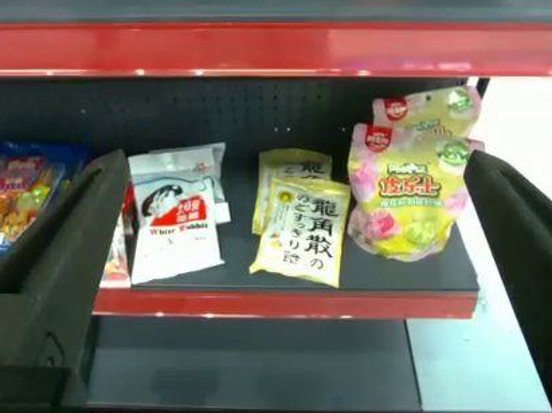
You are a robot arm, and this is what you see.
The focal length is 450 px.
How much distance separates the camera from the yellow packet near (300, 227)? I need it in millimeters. 693 mm.
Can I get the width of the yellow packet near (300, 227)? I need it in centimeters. 12.1 cm.
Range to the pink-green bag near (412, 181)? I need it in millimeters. 606 mm.
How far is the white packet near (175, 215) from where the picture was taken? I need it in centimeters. 69.8 cm.
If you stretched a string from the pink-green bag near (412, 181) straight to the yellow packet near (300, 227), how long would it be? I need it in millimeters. 184 mm.
